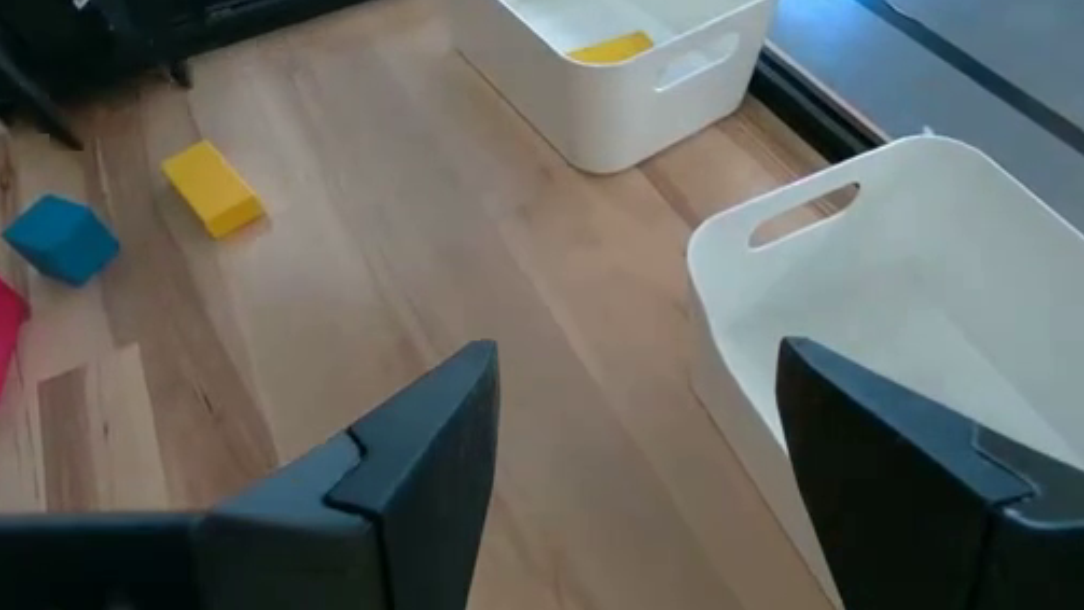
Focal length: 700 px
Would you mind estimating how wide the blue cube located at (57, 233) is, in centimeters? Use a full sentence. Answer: A grasp on the blue cube located at (57, 233) requires a jaw opening of about 4.4 cm.
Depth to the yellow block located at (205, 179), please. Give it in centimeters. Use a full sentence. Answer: The yellow block located at (205, 179) is at a depth of 38.0 cm.
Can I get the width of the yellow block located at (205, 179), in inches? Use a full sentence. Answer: The yellow block located at (205, 179) measures 1.1 in across.
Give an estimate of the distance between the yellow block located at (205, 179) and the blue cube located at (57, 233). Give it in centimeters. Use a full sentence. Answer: The vector from the yellow block located at (205, 179) to the blue cube located at (57, 233) has a length of 7.3 cm.
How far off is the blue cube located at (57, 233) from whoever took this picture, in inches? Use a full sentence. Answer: In this image, the depth of the blue cube located at (57, 233) is roughly 13.3 in.
